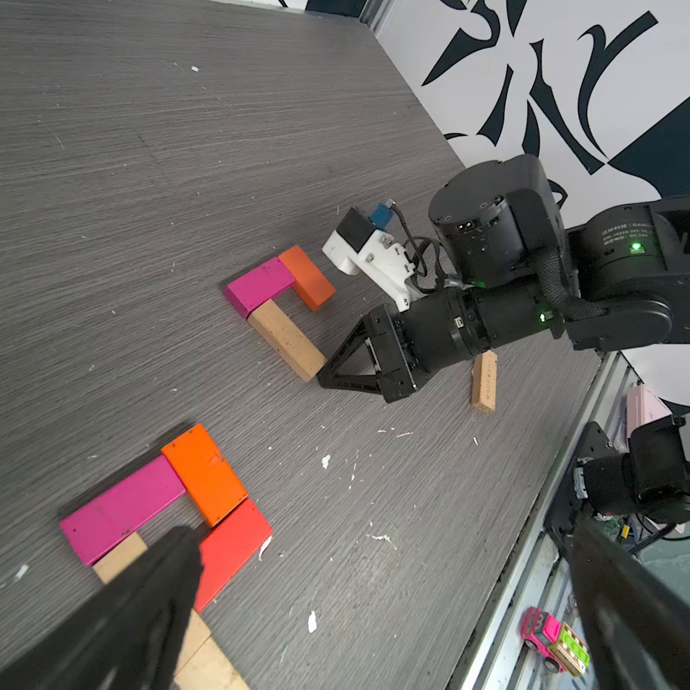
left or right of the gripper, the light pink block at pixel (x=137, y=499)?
Left.
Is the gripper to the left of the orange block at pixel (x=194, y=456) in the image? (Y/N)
N.
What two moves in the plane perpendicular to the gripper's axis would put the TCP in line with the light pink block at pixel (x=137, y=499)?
Left by 149 millimeters, down by 108 millimeters.
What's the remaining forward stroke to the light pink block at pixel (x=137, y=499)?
108 millimeters.
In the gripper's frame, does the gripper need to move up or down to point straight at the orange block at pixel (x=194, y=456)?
Down.
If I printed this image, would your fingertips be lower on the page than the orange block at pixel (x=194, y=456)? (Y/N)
Y.
